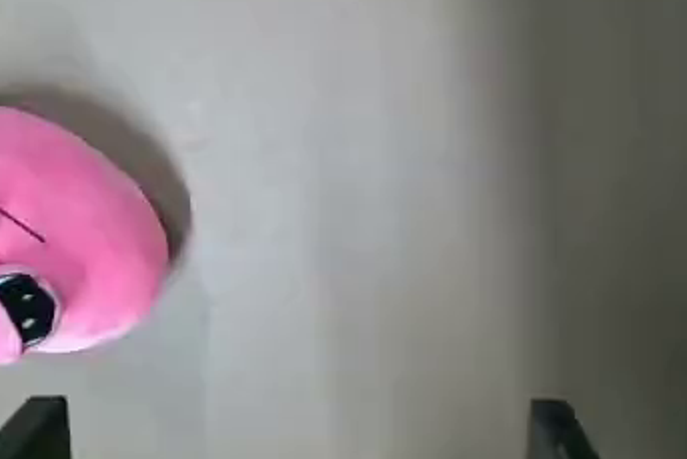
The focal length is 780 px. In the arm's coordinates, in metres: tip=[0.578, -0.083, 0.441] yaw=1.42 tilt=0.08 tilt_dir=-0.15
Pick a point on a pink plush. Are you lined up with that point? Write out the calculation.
Pink plush: pixel (25, 237)
Spot straight below the gripper: (344, 103)
Gap right in the image ≈ -0.200 m
Gap up in the image ≈ -0.067 m
Image right, in the arm's axes = (cos(yaw), sin(yaw)) = (cos(1.42), sin(1.42)) = (0.150, 0.989)
Image up, in the arm's axes = (-sin(yaw), cos(yaw)) = (-0.989, 0.150)
Move = gap right · image right + gap up · image up = -0.200 · (0.150, 0.989) + (-0.067) · (-0.989, 0.150) = (0.036, -0.208) m
Goal = tip + move = (0.578, -0.083) + (0.036, -0.208) = (0.614, -0.291) m
Length of the move = √(0.036² + (-0.208)²) = 0.211 m
Lined up (within 0.02 m)? 0.211 ≥ 0.02, so no
